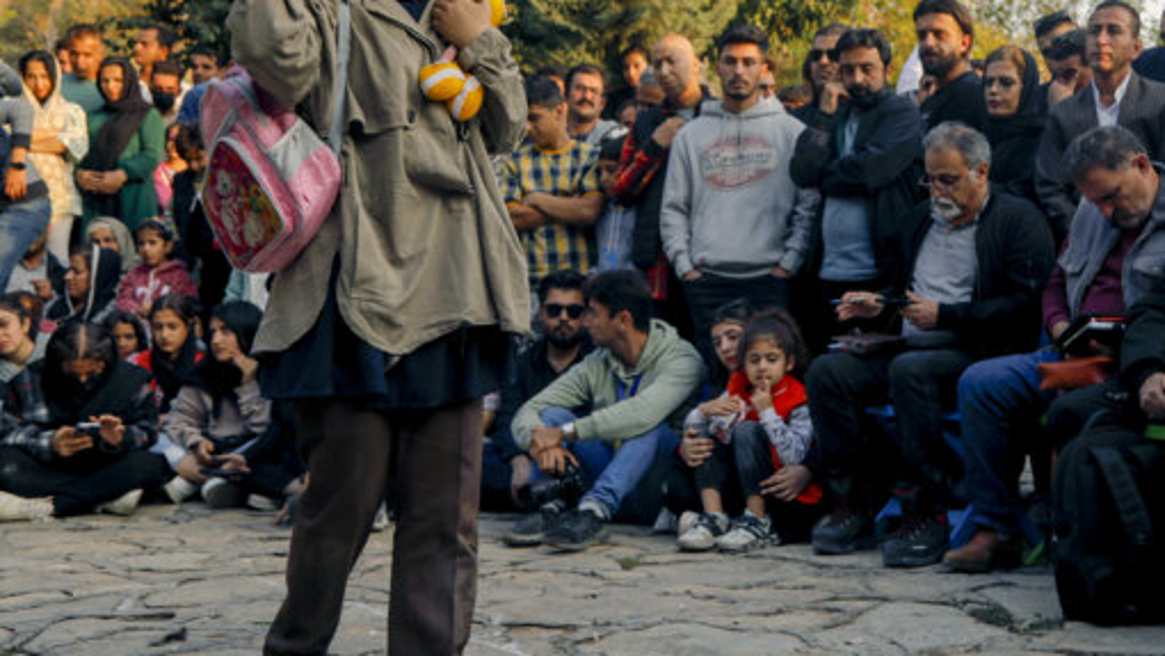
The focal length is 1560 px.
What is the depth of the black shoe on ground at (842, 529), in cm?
654.3
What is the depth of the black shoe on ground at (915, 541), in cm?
622.7
